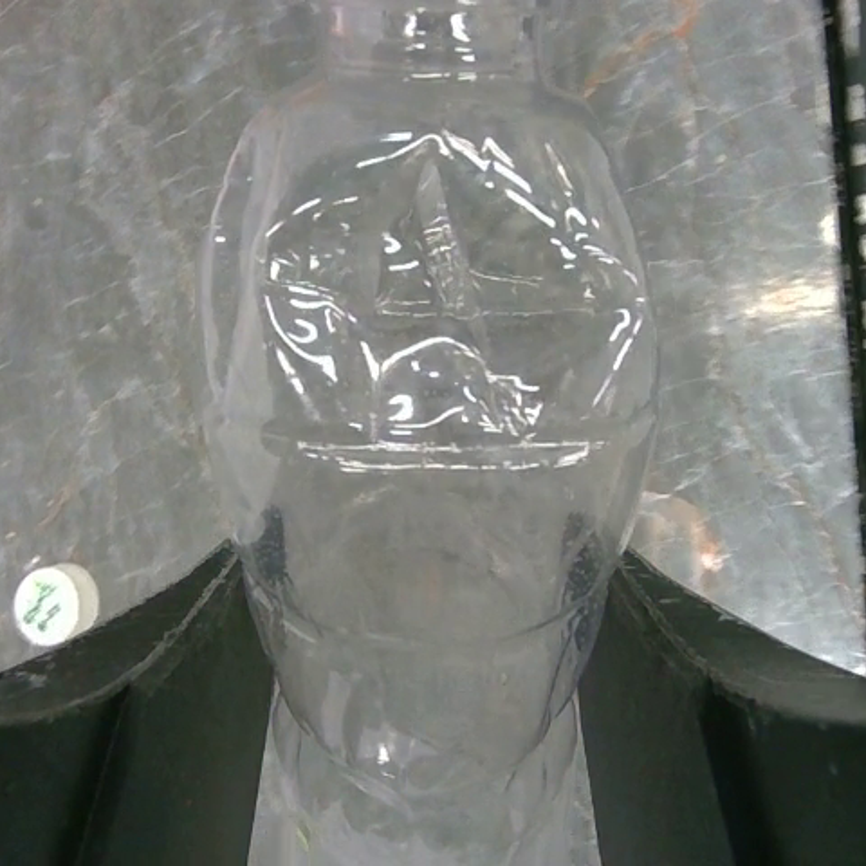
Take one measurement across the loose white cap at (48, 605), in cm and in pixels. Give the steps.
True size ≈ 3.4 cm
Edge pixels: (14, 623), (95, 582)
Size in the image = √((95 − 14)² + (623 − 582)²) = 91 px
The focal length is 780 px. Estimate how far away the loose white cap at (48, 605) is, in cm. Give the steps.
Depth = focal length × true size ÷ size in the image = 780 × 3.4 ÷ 91 = 29.1 cm
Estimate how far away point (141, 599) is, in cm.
29.6
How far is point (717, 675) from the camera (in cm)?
7.6
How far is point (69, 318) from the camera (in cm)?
31.3
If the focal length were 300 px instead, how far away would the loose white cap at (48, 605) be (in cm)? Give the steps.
Depth = focal length × true size ÷ size in the image = 300 × 3.4 ÷ 91 = 11.2 cm
